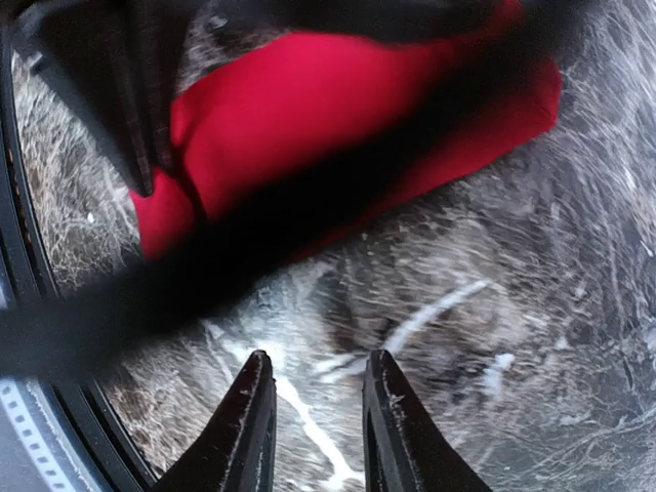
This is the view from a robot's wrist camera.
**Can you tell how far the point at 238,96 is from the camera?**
Approx. 11.9 centimetres

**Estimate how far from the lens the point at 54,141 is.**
Approx. 14.5 centimetres

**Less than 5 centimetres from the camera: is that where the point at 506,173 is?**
No

